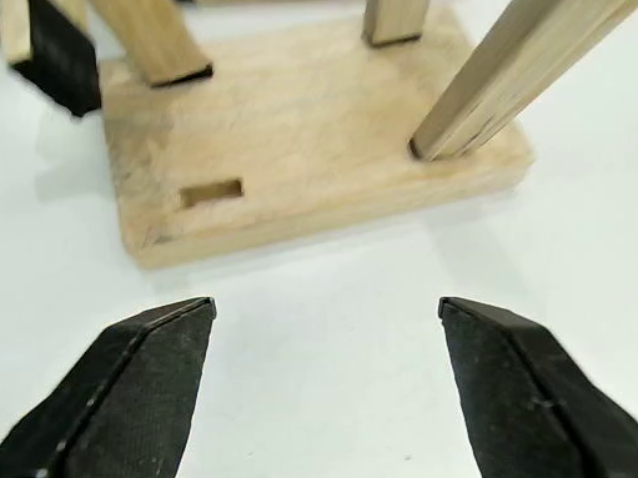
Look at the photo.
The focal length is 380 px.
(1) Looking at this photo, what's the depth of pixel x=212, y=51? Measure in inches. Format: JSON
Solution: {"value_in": 10.0}
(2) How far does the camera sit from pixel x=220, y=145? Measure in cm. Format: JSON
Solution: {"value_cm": 22.1}
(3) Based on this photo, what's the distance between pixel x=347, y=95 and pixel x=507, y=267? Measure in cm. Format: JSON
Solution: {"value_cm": 13.9}
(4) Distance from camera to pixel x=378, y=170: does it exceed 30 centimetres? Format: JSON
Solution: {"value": false}
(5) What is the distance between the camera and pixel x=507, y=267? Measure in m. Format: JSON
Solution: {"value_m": 0.215}
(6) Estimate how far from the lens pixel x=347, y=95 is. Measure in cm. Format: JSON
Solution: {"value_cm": 24.0}
